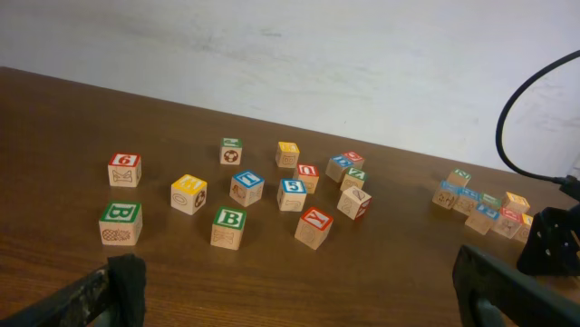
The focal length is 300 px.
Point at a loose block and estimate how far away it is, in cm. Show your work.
Location: (236, 194)
Opposite edges: (230, 185), (262, 191)
Size in the image = √((262 - 230)² + (191 - 185)²) = 33 px
Physical size ≈ 4.1 cm
Distance from the camera = focal length · physical size / size in the image = 300 · 4.1 / 33 = 37.3 cm
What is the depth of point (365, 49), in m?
0.55
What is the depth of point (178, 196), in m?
0.34
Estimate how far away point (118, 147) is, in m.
0.43
